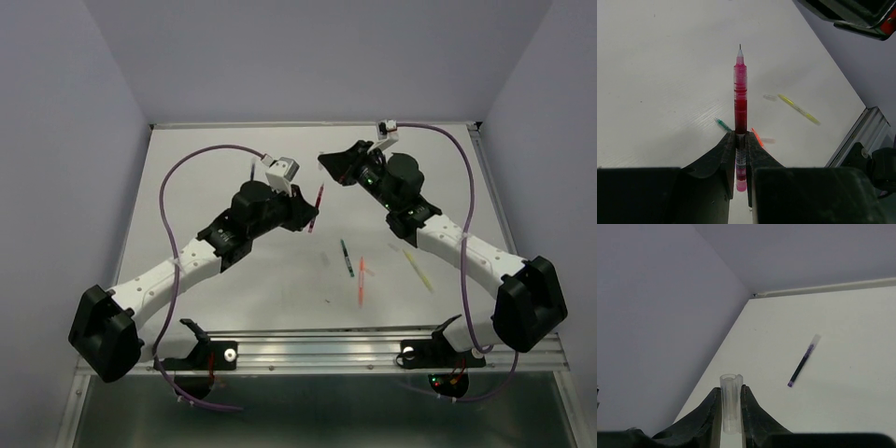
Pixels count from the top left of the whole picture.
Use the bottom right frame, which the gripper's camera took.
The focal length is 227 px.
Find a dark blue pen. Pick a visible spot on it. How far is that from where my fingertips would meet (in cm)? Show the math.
Where the fingertips would meet: pixel (732, 392), depth ≈ 14.9 cm
Dark blue pen: pixel (803, 361), depth ≈ 50.4 cm
Forward = object depth - fingertip depth = 50.4 - 14.9 = 35.5 cm
Right of the fingertips ≈ 14.6 cm
Down from the fingertips ≈ -2.2 cm
Distance = sqrt(forward^2 + right^2 + down^2) = sqrt(35.5^2 + 14.6^2 + (-2.2)^2) = 38.4 cm
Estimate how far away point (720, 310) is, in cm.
79.1
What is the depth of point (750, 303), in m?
0.800
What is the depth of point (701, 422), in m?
0.088
